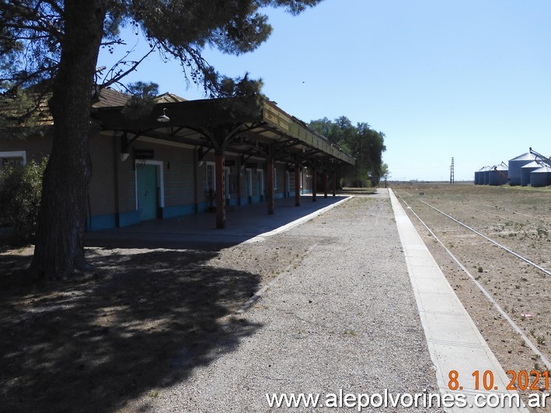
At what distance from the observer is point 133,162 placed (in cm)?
1522

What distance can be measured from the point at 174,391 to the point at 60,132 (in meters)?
5.25

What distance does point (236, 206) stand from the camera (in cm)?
2545

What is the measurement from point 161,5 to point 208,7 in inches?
57.0

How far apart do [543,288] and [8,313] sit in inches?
310

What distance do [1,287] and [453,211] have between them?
23836 millimetres

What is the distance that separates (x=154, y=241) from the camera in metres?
12.0

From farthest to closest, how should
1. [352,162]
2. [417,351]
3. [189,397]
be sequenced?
[352,162] → [417,351] → [189,397]

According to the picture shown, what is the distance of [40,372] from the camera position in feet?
12.9

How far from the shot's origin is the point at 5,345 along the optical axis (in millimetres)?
4540

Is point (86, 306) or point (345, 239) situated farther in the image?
point (345, 239)

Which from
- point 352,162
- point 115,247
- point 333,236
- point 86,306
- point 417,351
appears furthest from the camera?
point 352,162

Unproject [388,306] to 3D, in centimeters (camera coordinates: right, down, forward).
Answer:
(154, 136, 598)

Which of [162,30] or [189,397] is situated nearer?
[189,397]

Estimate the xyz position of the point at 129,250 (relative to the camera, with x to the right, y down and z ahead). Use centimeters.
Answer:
(-350, 104, 1047)

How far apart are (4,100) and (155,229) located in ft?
19.1

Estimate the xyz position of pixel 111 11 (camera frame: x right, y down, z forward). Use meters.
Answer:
(-3.69, -4.39, 9.80)

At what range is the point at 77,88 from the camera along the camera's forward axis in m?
7.23

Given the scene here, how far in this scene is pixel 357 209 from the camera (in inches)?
983

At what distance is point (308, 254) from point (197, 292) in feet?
12.9

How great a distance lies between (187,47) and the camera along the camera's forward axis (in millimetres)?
9765

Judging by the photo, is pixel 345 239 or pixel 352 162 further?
pixel 352 162

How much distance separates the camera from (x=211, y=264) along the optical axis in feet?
29.2
